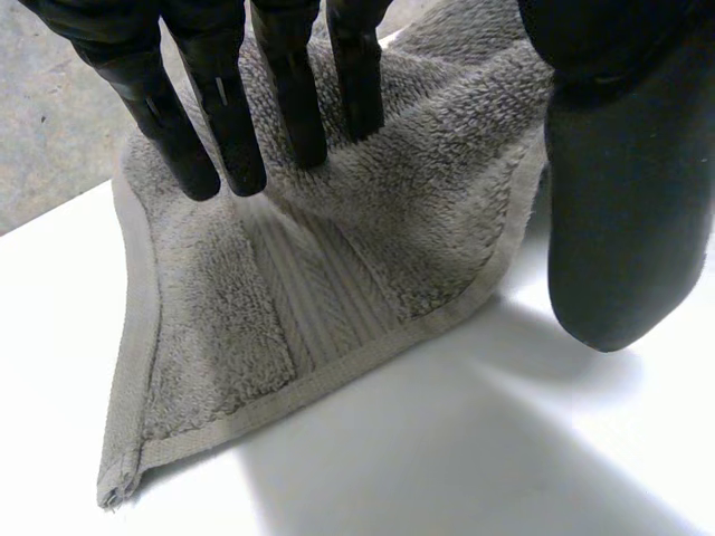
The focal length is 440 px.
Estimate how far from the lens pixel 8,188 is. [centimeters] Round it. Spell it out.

Fifty-six centimetres.

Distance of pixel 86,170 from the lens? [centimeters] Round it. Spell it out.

Fifty-nine centimetres.

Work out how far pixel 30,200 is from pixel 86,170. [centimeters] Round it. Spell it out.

Eight centimetres.

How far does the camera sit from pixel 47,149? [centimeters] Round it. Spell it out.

Fifty-seven centimetres.

